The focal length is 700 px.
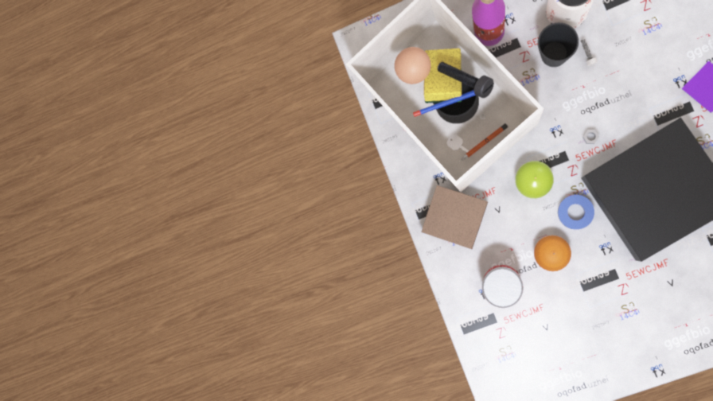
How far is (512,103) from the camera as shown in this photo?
54.08 inches

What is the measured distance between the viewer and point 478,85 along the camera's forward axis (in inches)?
47.76

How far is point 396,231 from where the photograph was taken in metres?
2.066

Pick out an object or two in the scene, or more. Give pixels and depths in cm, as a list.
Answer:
- bolt (461, 76): 124.5 cm
- key (456, 143): 138.8 cm
- pen (485, 142): 136.8 cm
- box (454, 216): 134.1 cm

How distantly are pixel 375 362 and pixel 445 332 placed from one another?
0.224 metres

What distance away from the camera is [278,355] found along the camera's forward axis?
2118 millimetres

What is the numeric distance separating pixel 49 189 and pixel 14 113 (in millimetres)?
293

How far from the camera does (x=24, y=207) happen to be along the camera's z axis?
231.6 cm

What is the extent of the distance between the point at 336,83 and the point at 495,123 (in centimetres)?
84.3

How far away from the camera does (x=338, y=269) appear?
6.873ft

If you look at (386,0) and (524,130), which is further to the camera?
(386,0)

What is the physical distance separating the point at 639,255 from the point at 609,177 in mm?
151

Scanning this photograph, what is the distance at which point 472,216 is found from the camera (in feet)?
4.379

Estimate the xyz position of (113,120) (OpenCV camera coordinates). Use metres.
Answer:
(-0.791, -0.260, 2.267)

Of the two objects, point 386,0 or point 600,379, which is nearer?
point 600,379

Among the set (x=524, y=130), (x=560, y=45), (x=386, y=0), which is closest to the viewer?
(x=524, y=130)

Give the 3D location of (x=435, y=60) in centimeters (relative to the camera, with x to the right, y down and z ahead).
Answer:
(14.8, -26.1, 130.1)

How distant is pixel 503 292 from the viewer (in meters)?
1.255
